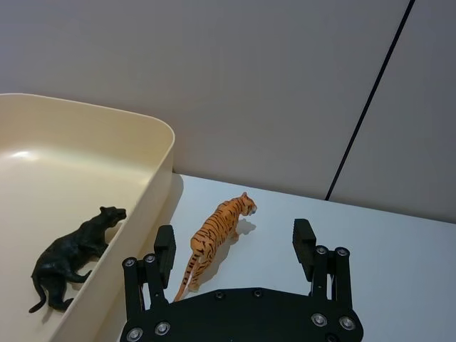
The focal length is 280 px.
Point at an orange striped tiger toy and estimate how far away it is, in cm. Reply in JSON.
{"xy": [219, 227], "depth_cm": 25.2}
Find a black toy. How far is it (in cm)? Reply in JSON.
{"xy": [70, 252], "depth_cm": 24.4}
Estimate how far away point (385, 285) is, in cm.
28.6
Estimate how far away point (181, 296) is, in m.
0.244
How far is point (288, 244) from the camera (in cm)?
31.1
